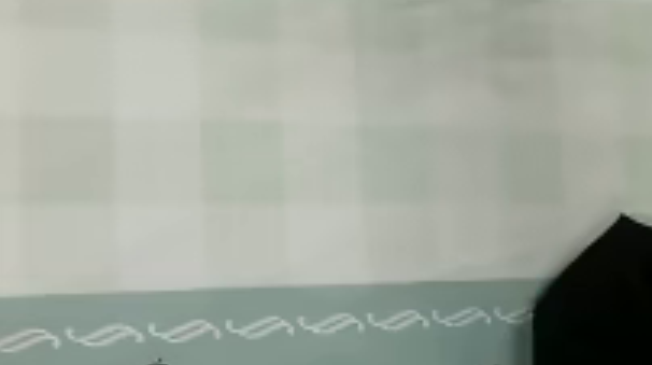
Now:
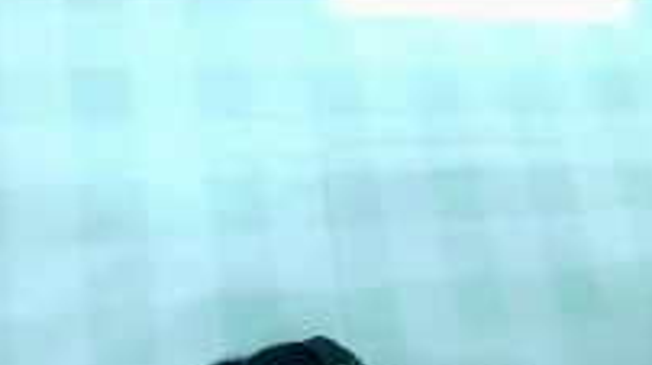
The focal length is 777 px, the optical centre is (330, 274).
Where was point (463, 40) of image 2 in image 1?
out of view
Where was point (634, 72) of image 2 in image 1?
out of view
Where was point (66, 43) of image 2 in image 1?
out of view
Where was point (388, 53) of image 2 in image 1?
out of view
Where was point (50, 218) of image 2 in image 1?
out of view
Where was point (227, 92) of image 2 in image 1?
out of view
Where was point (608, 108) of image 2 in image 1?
out of view
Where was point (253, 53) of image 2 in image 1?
out of view
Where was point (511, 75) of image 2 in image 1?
out of view
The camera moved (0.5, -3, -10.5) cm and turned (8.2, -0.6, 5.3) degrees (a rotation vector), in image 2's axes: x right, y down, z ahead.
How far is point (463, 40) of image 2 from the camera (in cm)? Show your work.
Match in image 1: out of view, so can't triangulate
Depth: about 58.4 cm
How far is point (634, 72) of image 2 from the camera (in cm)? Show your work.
Match in image 1: out of view, so can't triangulate
Depth: about 62.5 cm
